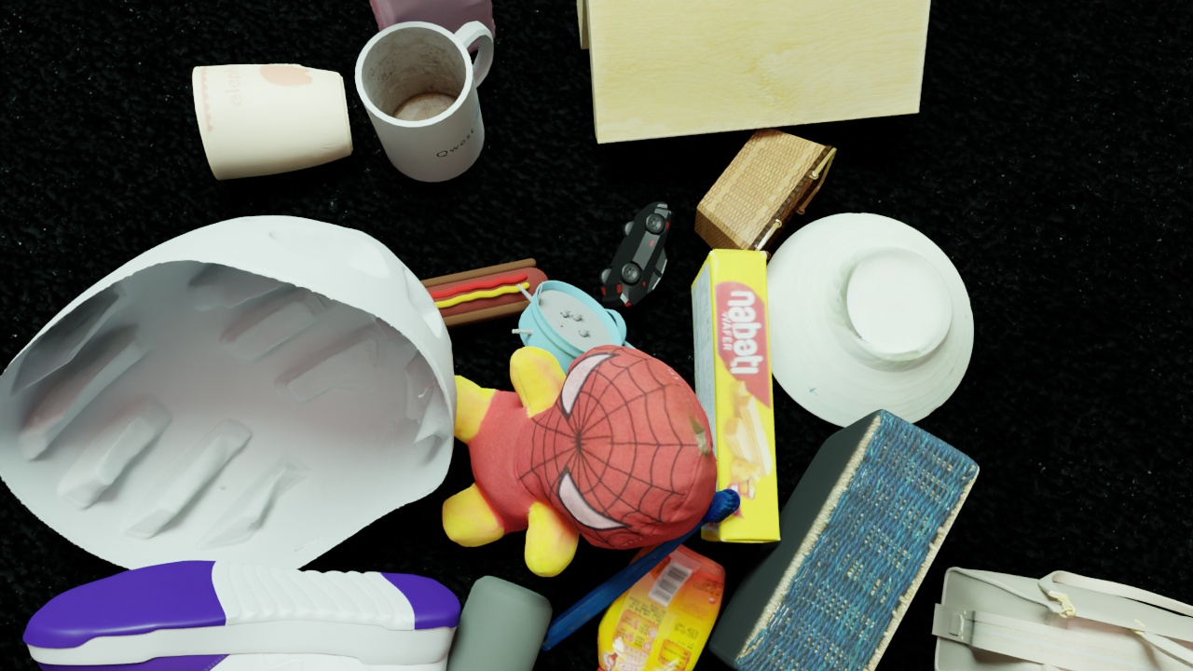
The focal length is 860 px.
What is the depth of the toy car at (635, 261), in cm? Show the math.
Opposite edges: (664, 202), (609, 308)
Actual span ≈ 9.3 cm
Span in pixels = √((664 − 609)² + (308 − 202)²) = 119 px
Depth = focal length × actual span ÷ span in pixels = 860 × 9.3 ÷ 119 = 67.2 cm
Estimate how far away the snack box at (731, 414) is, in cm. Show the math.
Opposite edges: (727, 250), (740, 543)
Actual span ≈ 21.2 cm
Span in pixels = √((740 − 727)² + (543 − 250)²) = 293 px
Depth = focal length × actual span ÷ span in pixels = 860 × 21.2 ÷ 293 = 62.2 cm
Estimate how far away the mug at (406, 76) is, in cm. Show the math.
Opposite edges: (423, 22), (424, 182)
Actual span ≈ 12.3 cm
Span in pixels = √((424 − 423)² + (182 − 22)²) = 160 px
Depth = focal length × actual span ÷ span in pixels = 860 × 12.3 ÷ 160 = 66.1 cm
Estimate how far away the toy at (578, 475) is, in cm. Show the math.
Opposite edges: (444, 502), (711, 502)
Actual span ≈ 17.4 cm
Span in pixels = 711 − 444 = 267 px
Depth = focal length × actual span ÷ span in pixels = 860 × 17.4 ÷ 267 = 56.0 cm
